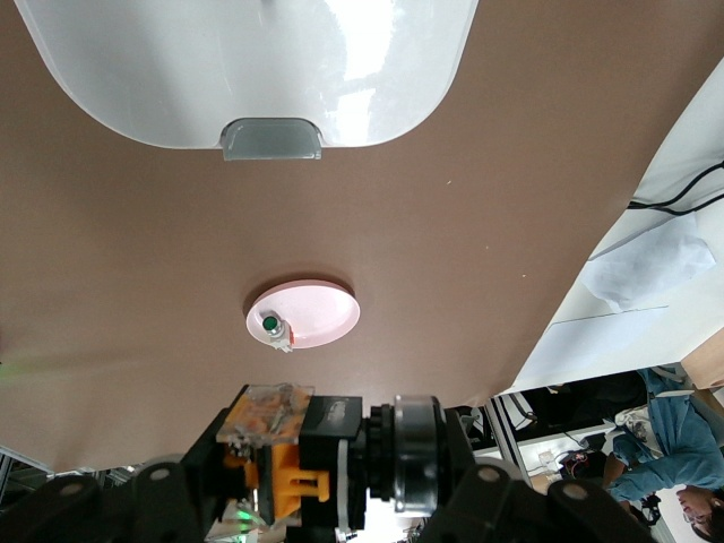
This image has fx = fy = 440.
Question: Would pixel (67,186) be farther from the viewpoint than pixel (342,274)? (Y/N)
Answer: N.

